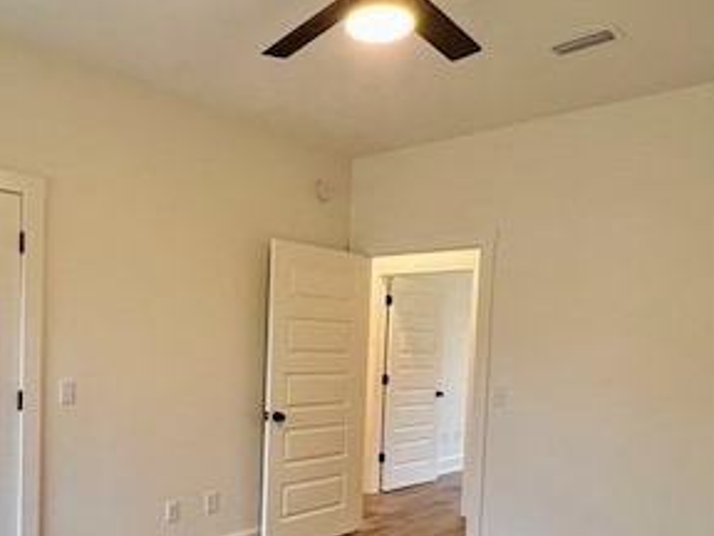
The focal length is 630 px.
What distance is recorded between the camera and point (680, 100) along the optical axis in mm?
3680

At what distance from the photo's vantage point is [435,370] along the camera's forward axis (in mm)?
6862

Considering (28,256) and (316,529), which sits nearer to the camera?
(28,256)

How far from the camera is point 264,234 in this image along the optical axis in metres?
4.18

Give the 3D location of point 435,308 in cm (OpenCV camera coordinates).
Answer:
(77, 51, 689)

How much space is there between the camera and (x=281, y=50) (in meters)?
2.36

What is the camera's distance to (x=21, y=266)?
287cm

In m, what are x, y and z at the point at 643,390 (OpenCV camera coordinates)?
(1.51, 0.70, 3.55)

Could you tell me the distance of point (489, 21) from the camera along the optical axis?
2922 millimetres

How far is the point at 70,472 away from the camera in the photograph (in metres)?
2.98

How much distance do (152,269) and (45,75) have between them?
3.53ft

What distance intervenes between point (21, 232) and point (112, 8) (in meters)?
1.07

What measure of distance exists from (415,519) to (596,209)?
110 inches

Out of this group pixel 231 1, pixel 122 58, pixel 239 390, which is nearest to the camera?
pixel 231 1

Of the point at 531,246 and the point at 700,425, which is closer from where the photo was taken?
the point at 700,425

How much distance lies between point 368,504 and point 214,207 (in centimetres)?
311

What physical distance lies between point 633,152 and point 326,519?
9.71ft

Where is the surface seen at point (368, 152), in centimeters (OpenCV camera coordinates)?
(3, -77, 480)

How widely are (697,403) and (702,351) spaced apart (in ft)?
0.87

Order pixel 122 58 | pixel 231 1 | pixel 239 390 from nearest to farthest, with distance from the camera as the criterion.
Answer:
pixel 231 1 → pixel 122 58 → pixel 239 390

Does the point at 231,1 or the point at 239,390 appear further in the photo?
the point at 239,390

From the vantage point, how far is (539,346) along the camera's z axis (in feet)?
12.8

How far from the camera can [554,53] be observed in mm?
3234
